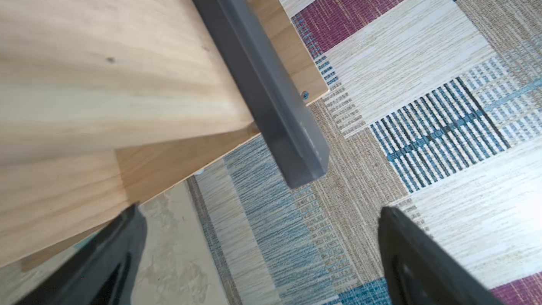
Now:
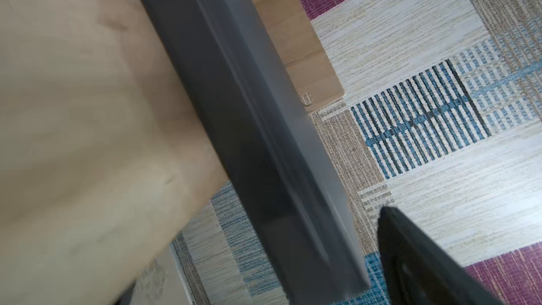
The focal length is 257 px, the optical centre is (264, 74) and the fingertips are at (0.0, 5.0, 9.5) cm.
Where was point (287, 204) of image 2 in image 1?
[284, 133]
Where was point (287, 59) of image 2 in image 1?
[291, 70]
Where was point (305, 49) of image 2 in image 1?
[302, 63]
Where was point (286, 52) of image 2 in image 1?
[290, 66]
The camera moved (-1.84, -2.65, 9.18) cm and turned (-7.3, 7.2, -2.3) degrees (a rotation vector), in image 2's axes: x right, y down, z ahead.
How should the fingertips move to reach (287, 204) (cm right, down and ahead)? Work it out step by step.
Same point in image 1: (284, 133)
Lens distortion: small
Corrected for the turn = (284, 133) rotated by (7.3, -7.2, 2.3) degrees = (250, 99)
Shift in y = 99 - 204 = -105 px
Pixels from centre = 99 - 74 = 25 px
Depth = (focal length * move down - pixels from centre * move ahead) / shift = (257 * (-2.65) - 25 * 9.18) / (-105) = (-681.05 - 229.5) / (-105) = -910.55 / (-105) = 8.7 cm
Right of the camera ≈ 0.8 cm
Down from the camera ≈ 4.1 cm
From the fingertips = (right, down, depth) - fingertips = (0.8, 4.1, 8.7) - (0.0, 5.0, 9.5) = (0.8, -0.9, -0.8) cm
Between the fingers? maybe
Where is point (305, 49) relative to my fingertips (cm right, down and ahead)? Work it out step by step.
Same point in image 1: (302, 63)
Lens distortion: small
Corrected for the turn = (302, 63) rotated by (7.3, -7.2, 2.3) degrees = (271, 31)
Shift in x = 271 - 305 = -34 px
Pixels from centre = 271 - 264 = 7 px
Depth = (focal length * move right - pixels from centre * move ahead) / shift = (257 * (-1.84) - 7 * 9.18) / (-34) = (-472.88 - 64.26) / (-34) = -537.14 / (-34) = 15.8 cm
Right of the camera = (x - centre x) * depth / focal length = (305 - 264) * 15.8 / 257 = 2.5 cm
Down from the camera = (y - centre y) * depth / focal length = (49 - 74) * 15.8 / 257 = -1.5 cm
From the fingertips = (right, down, depth) - fingertips = (2.5, -1.5, 15.8) - (0.0, 5.0, 9.5) = (2.5, -6.5, 6.3) cm
Between the fingers? no
